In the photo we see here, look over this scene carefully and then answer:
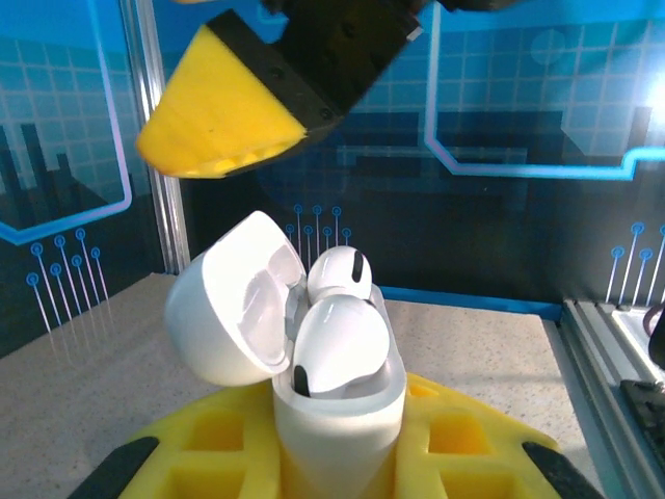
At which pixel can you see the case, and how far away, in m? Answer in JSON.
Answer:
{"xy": [338, 416], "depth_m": 0.054}

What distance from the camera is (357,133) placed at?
66.2 cm

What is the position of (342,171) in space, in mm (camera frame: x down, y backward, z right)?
(-133, -691, 17)

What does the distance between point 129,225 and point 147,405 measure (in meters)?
0.398

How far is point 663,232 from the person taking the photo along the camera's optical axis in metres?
0.577

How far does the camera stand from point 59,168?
60.0 centimetres

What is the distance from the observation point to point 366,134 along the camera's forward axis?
659mm

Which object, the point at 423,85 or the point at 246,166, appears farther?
the point at 423,85

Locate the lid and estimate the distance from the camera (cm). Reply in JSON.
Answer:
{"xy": [234, 301], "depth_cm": 5.8}

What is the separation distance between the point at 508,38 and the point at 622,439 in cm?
50.8

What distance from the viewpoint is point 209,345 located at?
53mm

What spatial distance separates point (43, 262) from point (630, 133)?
0.855m

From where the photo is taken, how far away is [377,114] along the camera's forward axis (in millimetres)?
644

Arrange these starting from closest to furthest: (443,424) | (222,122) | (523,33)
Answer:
(443,424)
(222,122)
(523,33)

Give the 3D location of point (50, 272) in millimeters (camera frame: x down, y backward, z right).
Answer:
(36, -598, -421)

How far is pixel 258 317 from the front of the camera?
0.062 metres

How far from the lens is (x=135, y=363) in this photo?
51.8 cm

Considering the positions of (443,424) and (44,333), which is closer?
(443,424)

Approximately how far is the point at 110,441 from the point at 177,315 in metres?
0.435
